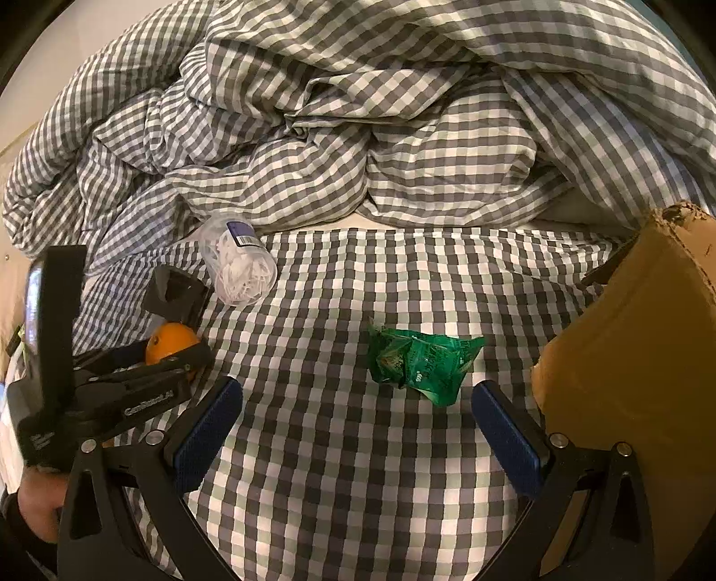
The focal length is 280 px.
Point (489, 108) is more remote from the camera than point (544, 363) by 8.1 cm.
The distance from point (544, 363) to point (588, 253) is 18.8 cm.
The depth offset of point (276, 297) relative to point (397, 397) is 6.9 cm.
Point (174, 346) and point (489, 108) sit about 33.7 cm from each other.
Measured from the camera, point (473, 515) is 11.6 cm away.
The actual distance between point (276, 297) and point (397, 397) is close to 13.9 cm.
